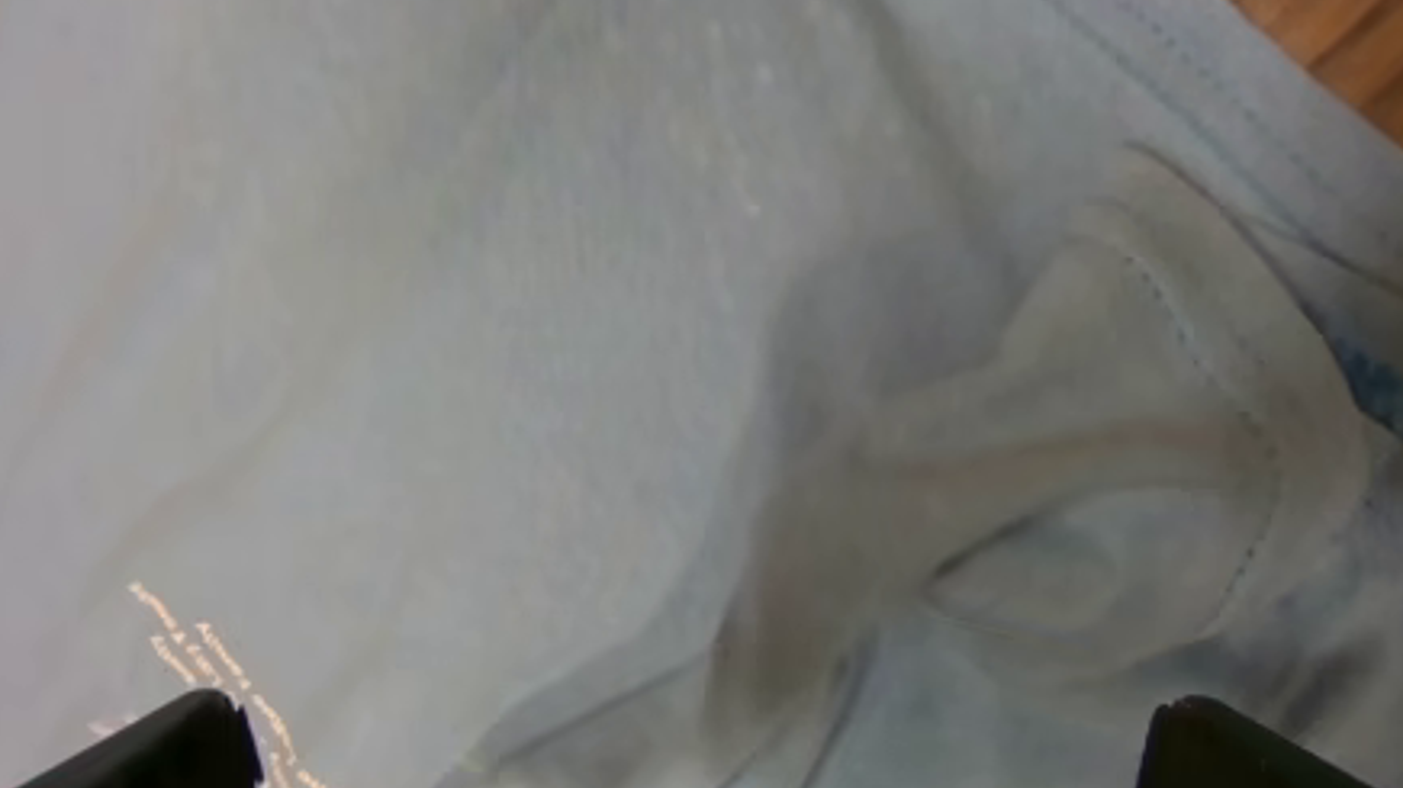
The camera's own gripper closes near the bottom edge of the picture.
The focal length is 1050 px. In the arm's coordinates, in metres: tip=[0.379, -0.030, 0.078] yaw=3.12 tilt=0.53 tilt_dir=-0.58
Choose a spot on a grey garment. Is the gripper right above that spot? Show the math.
Grey garment: pixel (529, 165)
Spot straight below the gripper: (931, 507)
Offset right in the image ≈ -0.080 m
Offset up in the image ≈ 0.055 m
Image right, in the arm's axes = (cos(yaw), sin(yaw)) = (cos(3.12), sin(3.12)) = (-1.000, 0.022)
Image up, in the arm's axes = (-sin(yaw), cos(yaw)) = (-0.022, -1.000)
Move = offset right * image right + offset up * image up = -0.080 * (-1.000, 0.022) + 0.055 * (-0.022, -1.000) = (0.079, -0.057) m
Goal = tip + move = (0.379, -0.030) + (0.079, -0.057) = (0.458, -0.087) m
Length of the move = sqrt(0.079^2 + (-0.057)^2) = 0.097 m
Lined up (within 0.02 m)? 0.097 >= 0.02, so no
